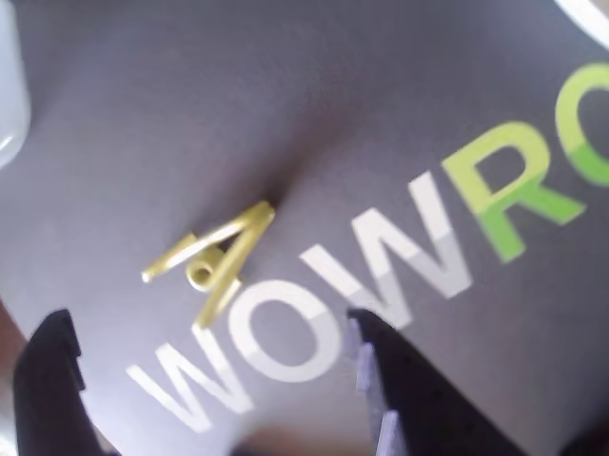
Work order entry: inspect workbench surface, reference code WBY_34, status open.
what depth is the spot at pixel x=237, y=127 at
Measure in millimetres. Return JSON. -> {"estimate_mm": 137}
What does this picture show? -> It shows a close view of a small yellowish object on a dark grey surface with large printed lettering, with dark gripper fingers near the bottom edge.
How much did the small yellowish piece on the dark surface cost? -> I can't tell its price from a photo.
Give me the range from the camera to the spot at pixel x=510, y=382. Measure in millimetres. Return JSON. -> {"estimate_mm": 173}
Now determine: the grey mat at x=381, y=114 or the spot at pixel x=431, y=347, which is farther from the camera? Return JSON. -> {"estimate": "spot at pixel x=431, y=347"}
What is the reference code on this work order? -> The reference code is WBY_34.
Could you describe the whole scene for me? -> A small yellowish object made of thin bars and a short tube sits on a dark grey surface printed with large white and green letters. Two dark gripper fingers reach in from the bottom of the view. Parts of pale objects show at the upper left and upper right corners.
